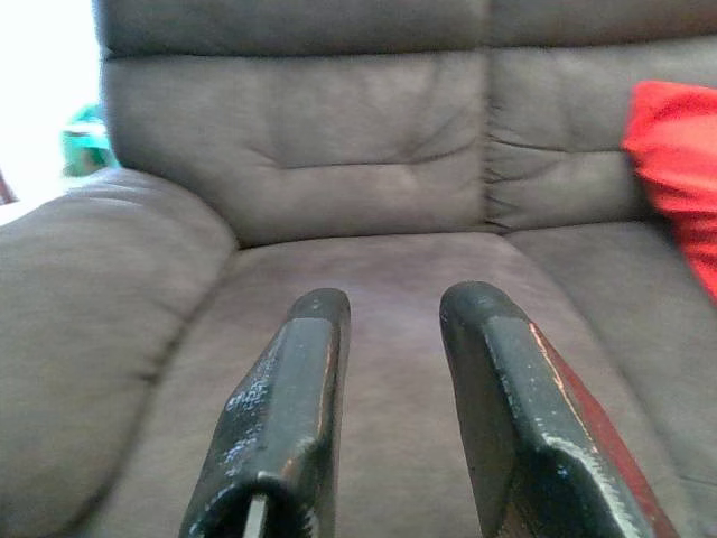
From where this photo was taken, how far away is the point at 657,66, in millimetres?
~796 millimetres.
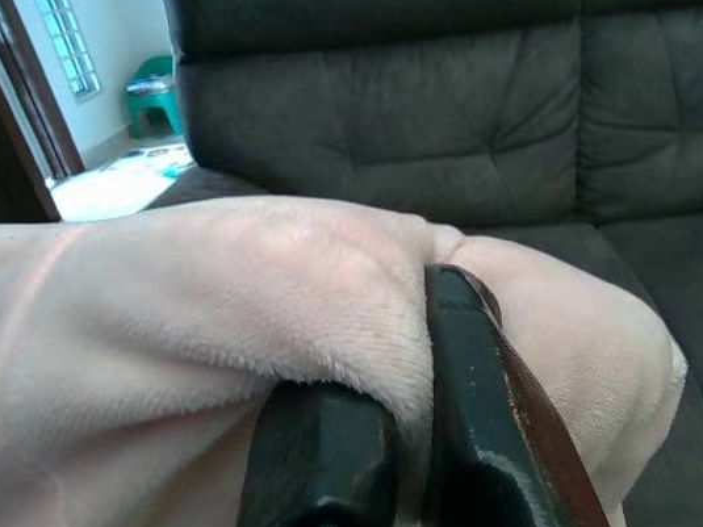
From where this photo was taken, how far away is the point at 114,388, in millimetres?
~73 millimetres.
